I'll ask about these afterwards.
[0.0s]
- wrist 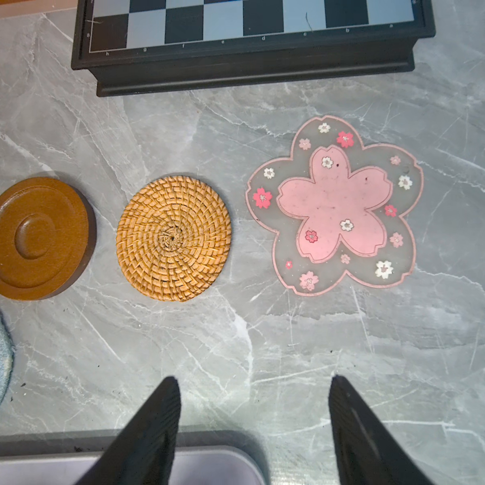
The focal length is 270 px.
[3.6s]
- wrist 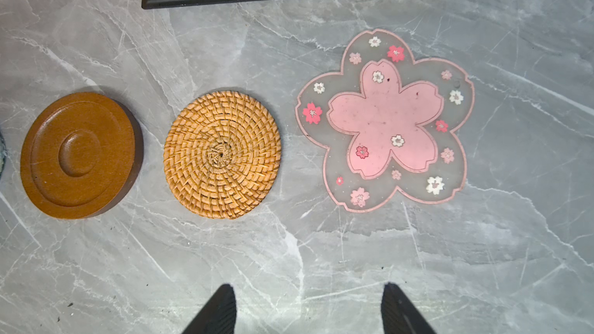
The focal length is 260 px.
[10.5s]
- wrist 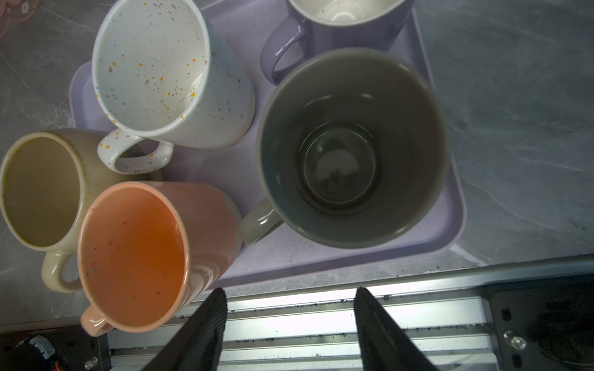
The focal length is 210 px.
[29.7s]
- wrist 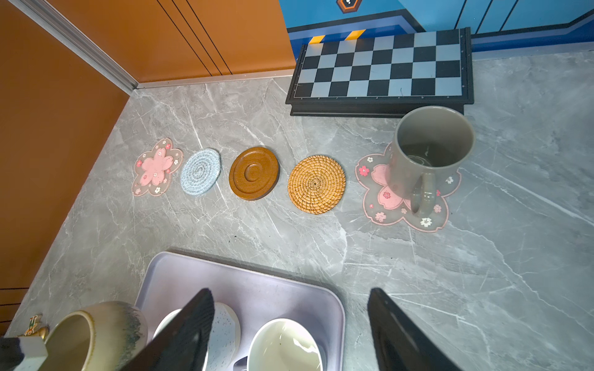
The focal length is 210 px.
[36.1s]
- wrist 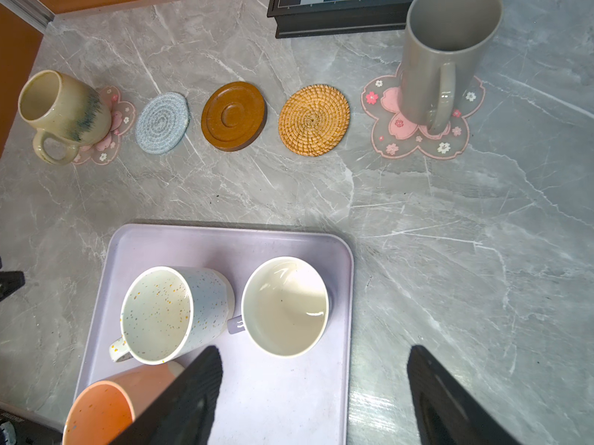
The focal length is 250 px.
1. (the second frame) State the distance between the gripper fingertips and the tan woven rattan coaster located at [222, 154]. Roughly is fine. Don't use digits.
Sixteen centimetres.
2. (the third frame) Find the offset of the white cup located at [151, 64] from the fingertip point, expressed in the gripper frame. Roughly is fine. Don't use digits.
Left eleven centimetres, then up nine centimetres, then forward fourteen centimetres.
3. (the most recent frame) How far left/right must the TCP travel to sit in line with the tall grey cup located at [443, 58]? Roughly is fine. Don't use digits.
Right twelve centimetres.
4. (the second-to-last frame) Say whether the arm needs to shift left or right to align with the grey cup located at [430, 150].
Right.
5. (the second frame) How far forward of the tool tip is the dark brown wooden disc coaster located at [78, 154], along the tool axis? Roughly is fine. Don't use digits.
Fifteen centimetres.
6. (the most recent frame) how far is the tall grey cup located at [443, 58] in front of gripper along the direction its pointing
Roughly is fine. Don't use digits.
Twenty centimetres.
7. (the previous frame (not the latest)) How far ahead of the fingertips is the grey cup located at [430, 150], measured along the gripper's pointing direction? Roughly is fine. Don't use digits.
Twenty-three centimetres.
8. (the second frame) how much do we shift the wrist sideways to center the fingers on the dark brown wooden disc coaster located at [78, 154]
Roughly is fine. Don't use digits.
Left twenty-one centimetres.
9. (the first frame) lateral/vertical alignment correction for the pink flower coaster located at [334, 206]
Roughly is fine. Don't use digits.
Right seven centimetres, then up zero centimetres.
